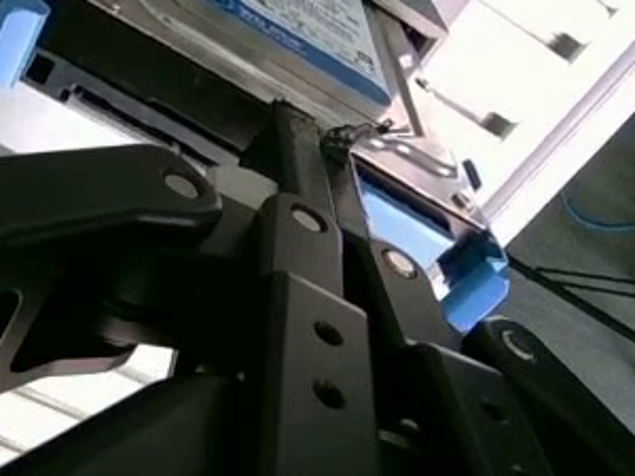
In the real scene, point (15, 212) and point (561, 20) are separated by 10.9 inches, point to point.
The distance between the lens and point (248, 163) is 5.9 inches.
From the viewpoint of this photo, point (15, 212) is 3.5 inches away.
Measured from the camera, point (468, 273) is 7.2 inches away.
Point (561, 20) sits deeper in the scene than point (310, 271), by 8.6 inches.
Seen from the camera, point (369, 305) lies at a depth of 4.5 inches.
